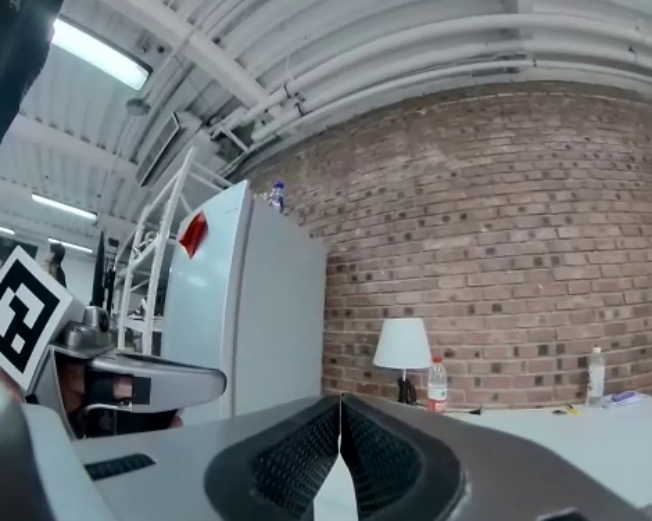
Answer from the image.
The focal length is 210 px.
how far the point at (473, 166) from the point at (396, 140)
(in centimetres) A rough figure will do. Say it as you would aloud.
forty-eight centimetres
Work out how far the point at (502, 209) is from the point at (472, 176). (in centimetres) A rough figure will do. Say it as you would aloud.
twenty-two centimetres
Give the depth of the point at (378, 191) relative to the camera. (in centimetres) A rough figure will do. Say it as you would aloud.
one hundred ten centimetres
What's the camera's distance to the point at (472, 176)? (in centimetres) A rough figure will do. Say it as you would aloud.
eighty-six centimetres
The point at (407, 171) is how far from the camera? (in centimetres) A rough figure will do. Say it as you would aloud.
one hundred five centimetres
